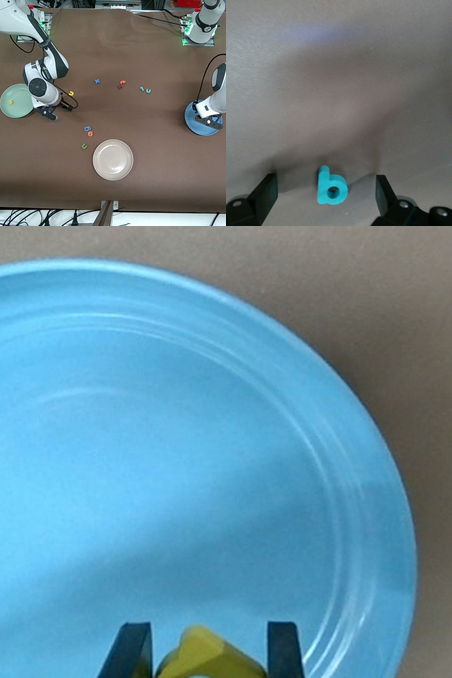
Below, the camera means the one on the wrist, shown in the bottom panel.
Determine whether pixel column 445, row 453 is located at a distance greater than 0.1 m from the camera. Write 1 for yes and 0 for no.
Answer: 1
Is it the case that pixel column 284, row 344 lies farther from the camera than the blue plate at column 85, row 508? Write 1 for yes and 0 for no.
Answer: 0
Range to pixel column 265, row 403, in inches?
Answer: 7.8 in
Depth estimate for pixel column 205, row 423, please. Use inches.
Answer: 8.0 in
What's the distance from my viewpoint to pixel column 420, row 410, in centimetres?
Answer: 20.8 cm
